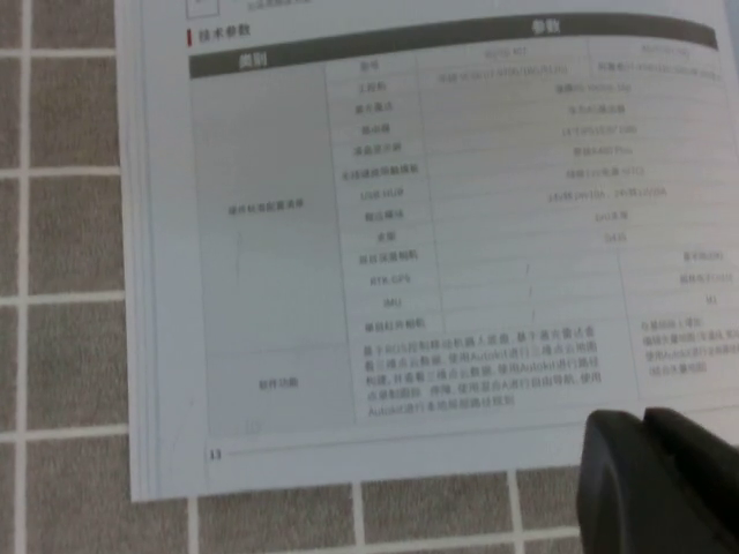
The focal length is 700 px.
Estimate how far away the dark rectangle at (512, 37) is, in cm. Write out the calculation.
True size ≈ 19.3 cm
Edges: (193, 55), (709, 27)
Apparent size = sqrt((709 - 193)^2 + (55 - 27)^2) = 517 px
Distance = focal length * true size / apparent size = 700 * 19.3 / 517 = 26.1 cm
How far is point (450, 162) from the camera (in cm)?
24.4
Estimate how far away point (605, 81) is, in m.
0.252
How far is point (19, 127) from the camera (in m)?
0.242
